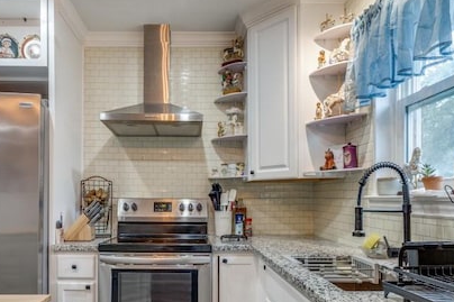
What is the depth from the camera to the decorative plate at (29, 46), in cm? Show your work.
Edge pixels: (31, 34), (30, 59)
Physical size across the view ~ 17.3 cm
Size in the image = sqrt((31 - 30)**2 + (59 - 34)**2) = 25 px
Focal length ~ 350 px
Distance = focal length * physical size / size in the image = 350 * 17.3 / 25 = 242.2 cm
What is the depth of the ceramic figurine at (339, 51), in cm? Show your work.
Edge pixels: (345, 38), (345, 61)
Physical size across the view ~ 14.2 cm
Size in the image = 61 - 38 = 23 px
Distance = focal length * physical size / size in the image = 350 * 14.2 / 23 = 216.1 cm
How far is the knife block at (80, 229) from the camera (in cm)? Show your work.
Edge pixels: (62, 235), (93, 235)
Physical size across the view ~ 22.5 cm
Size in the image = 93 - 62 = 31 px
Distance = focal length * physical size / size in the image = 350 * 22.5 / 31 = 254.0 cm
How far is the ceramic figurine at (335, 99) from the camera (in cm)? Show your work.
Edge pixels: (342, 83), (342, 113)
Physical size across the view ~ 18.8 cm
Size in the image = 113 - 83 = 30 px
Distance = focal length * physical size / size in the image = 350 * 18.8 / 30 = 219.3 cm
